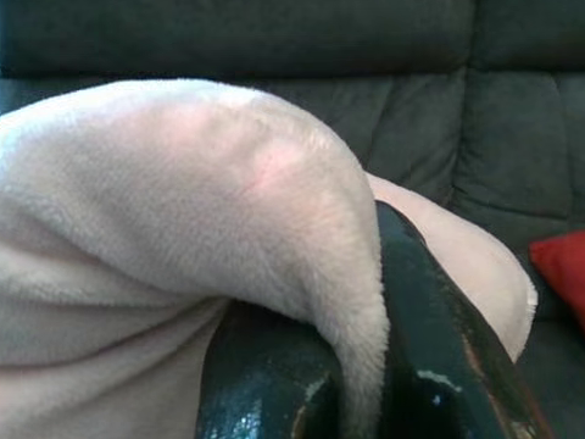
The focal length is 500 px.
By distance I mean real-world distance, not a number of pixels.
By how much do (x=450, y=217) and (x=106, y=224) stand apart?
0.273 feet

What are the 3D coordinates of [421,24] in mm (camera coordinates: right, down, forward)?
(155, -237, 618)

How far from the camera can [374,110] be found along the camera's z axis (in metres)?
0.658

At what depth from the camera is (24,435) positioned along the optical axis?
8.1cm

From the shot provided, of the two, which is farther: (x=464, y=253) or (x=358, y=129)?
(x=358, y=129)

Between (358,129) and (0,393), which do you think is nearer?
(0,393)

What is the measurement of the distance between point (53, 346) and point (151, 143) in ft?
0.131

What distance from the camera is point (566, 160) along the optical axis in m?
0.642

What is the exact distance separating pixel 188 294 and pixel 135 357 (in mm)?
19

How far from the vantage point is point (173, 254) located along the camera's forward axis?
0.061 meters

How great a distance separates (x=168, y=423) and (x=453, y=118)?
25.46 inches

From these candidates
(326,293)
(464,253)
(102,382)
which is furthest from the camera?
(464,253)

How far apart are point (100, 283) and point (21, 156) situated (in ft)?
0.067

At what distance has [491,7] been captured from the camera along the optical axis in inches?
24.57

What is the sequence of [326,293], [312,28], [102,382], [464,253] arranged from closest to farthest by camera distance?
[326,293]
[102,382]
[464,253]
[312,28]

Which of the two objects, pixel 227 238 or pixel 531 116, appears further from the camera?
pixel 531 116

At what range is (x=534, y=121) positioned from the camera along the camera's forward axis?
64.5 centimetres

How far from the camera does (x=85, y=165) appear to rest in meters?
0.062

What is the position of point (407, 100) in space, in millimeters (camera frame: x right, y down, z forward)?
(149, -156, 660)

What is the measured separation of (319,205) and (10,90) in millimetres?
771

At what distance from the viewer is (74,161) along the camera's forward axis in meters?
0.062

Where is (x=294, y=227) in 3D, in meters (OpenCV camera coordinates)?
(0.000, 0.001, 0.058)

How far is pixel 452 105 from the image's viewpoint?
66.4 cm
